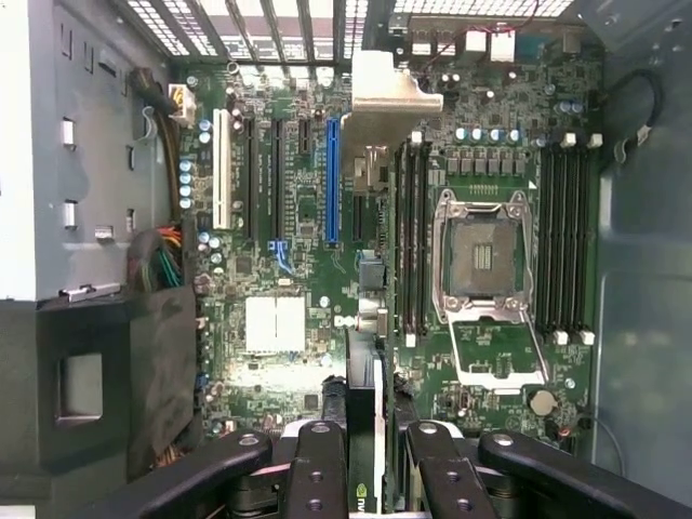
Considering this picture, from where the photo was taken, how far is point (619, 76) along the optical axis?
0.994 feet

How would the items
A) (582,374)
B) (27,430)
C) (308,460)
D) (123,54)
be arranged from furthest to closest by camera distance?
(582,374), (123,54), (27,430), (308,460)

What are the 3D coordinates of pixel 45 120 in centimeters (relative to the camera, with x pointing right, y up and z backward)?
(-13.1, 6.3, -18.5)

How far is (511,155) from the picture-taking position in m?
0.324

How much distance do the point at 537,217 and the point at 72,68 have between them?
312 millimetres

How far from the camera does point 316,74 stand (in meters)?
0.318

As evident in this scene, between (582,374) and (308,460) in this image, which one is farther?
(582,374)

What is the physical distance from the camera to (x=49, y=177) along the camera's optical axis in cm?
18.7

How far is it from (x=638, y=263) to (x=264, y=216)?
26.6 centimetres

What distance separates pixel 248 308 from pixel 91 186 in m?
0.137

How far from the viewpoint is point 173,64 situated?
1.023 ft

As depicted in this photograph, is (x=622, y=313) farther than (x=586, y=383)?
No

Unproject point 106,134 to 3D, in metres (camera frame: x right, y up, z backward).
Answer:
(-0.132, 0.072, -0.233)

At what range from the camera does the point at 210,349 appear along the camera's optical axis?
0.327 meters

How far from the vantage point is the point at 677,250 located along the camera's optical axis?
0.836 feet

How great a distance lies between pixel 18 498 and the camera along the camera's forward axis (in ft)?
0.623

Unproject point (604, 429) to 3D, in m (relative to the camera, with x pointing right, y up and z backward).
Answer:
(0.197, -0.126, -0.320)

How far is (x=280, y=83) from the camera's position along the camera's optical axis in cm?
31.7

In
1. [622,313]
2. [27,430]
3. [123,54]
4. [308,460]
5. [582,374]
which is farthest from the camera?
[582,374]

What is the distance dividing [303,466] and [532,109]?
0.323 meters

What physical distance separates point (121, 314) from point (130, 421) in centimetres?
5.5

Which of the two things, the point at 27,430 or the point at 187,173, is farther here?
the point at 187,173

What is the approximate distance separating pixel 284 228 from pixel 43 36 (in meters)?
0.179
